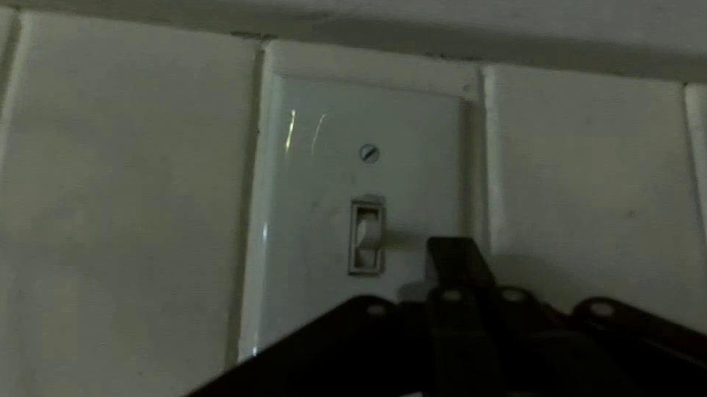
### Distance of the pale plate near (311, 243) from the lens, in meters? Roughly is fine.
0.17 m.

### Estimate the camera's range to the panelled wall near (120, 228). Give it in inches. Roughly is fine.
7 in.

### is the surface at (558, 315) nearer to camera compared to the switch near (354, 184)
Yes.

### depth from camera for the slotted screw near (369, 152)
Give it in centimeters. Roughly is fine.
19 cm.

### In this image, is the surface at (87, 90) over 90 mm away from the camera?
Yes.

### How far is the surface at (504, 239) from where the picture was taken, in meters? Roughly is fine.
0.19 m.

